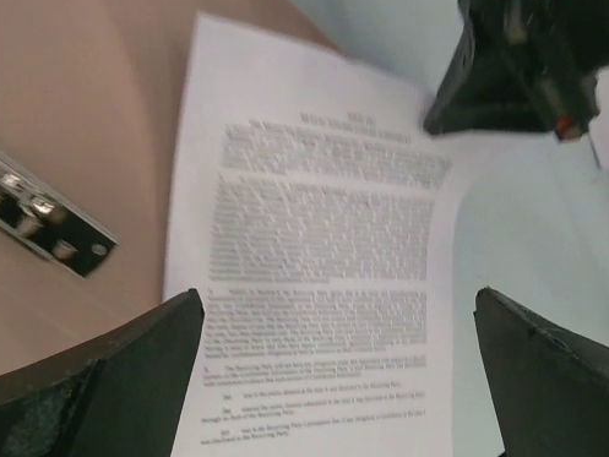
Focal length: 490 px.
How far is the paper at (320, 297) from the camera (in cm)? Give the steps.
True size ≈ 20.5 cm
Edge pixels: (167, 272), (451, 319)
Size in pixels = √((451 − 167)² + (319 − 272)²) = 288 px
Distance from the camera = focal length × true size ÷ size in pixels = 490 × 20.5 ÷ 288 = 34.9 cm
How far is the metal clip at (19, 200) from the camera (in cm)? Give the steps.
True size ≈ 3.2 cm
Edge pixels: (1, 228), (35, 177)
Size in pixels = √((35 − 1)² + (228 − 177)²) = 61 px
Distance from the camera = focal length × true size ÷ size in pixels = 490 × 3.2 ÷ 61 = 25.7 cm
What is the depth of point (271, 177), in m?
0.324
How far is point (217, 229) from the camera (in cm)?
30.6
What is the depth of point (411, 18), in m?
0.383
